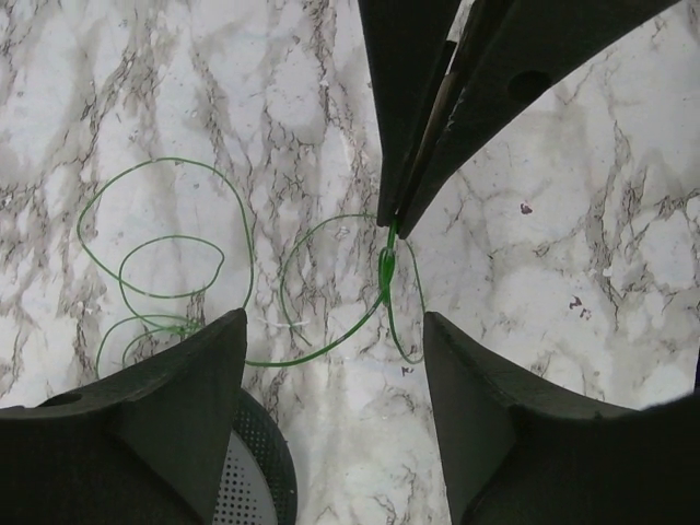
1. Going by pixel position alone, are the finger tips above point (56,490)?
Yes.
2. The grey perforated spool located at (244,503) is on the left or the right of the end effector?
The side of the gripper that the grey perforated spool located at (244,503) is on is the left.
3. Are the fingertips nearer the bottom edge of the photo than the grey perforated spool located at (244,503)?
No.
